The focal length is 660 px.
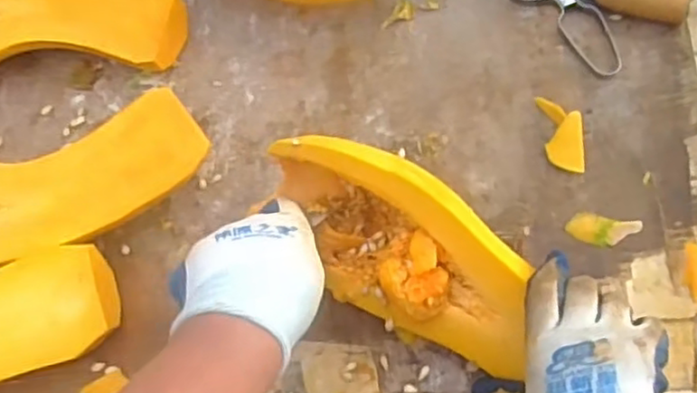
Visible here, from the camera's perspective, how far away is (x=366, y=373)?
51.5 cm

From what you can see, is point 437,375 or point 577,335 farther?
point 437,375

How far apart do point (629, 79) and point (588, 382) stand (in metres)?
0.311

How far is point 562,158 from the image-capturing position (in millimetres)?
551

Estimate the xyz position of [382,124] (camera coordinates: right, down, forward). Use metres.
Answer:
(0.034, -0.066, 0.614)

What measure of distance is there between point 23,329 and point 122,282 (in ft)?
0.258

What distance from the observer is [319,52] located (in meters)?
0.666

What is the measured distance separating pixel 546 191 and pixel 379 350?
19.3cm

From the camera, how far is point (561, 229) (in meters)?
0.533

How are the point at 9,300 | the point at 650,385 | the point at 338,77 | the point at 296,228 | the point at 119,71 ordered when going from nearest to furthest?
the point at 650,385, the point at 296,228, the point at 9,300, the point at 338,77, the point at 119,71

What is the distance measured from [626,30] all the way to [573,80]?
72mm

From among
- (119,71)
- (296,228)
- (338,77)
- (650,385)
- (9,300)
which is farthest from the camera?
(119,71)

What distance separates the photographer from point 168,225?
62.2 centimetres

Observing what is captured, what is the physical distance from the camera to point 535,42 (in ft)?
2.027

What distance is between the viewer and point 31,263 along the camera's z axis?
0.566m

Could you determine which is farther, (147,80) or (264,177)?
(147,80)

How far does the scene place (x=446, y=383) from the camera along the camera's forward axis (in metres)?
0.499

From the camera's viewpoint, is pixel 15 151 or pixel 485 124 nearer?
pixel 485 124

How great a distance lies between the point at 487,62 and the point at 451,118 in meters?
0.070

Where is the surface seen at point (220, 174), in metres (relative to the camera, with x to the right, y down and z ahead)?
(-0.114, -0.020, 0.632)

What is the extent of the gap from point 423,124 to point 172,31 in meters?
0.261

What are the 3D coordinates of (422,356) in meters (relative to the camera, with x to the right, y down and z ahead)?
(0.059, 0.125, 0.513)

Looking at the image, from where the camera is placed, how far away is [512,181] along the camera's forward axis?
56.0 cm
